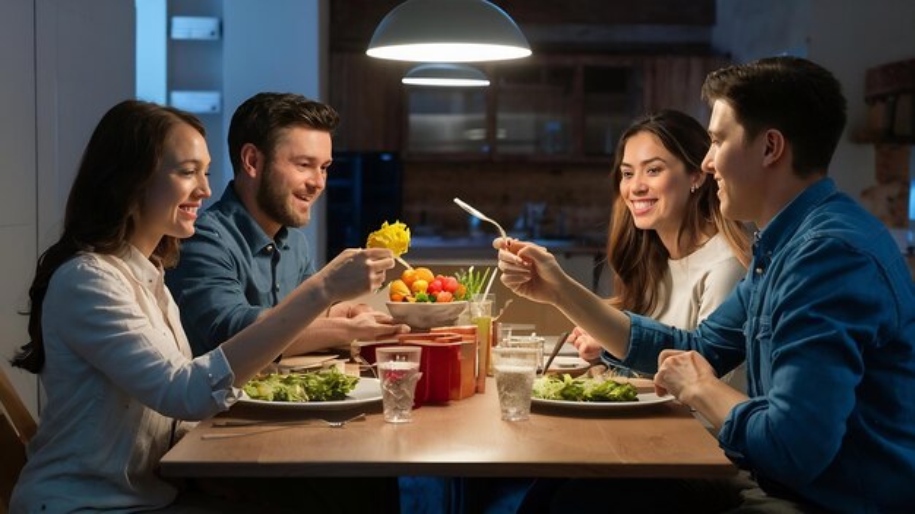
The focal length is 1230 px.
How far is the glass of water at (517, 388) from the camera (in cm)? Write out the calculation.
Edge pixels: (514, 347), (514, 421)
Physical size ≈ 13.2 cm
Size in the image = 421 − 347 = 74 px
Distance = focal length × physical size ÷ size in the image = 1230 × 13.2 ÷ 74 = 219.4 cm
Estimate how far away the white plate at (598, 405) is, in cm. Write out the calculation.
Edge pixels: (533, 403), (674, 399)
Physical size ≈ 25.8 cm
Size in the image = √((674 − 533)² + (403 − 399)²) = 141 px
Distance = focal length × physical size ÷ size in the image = 1230 × 25.8 ÷ 141 = 225.1 cm
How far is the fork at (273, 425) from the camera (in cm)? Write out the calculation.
Edge pixels: (204, 434), (348, 423)
Physical size ≈ 25.3 cm
Size in the image = √((348 − 204)² + (434 − 423)²) = 144 px
Distance = focal length × physical size ÷ size in the image = 1230 × 25.3 ÷ 144 = 216.1 cm
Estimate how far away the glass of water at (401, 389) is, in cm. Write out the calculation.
Edge pixels: (398, 346), (398, 423)
Physical size ≈ 13.4 cm
Size in the image = 423 − 346 = 77 px
Distance = focal length × physical size ÷ size in the image = 1230 × 13.4 ÷ 77 = 214.1 cm
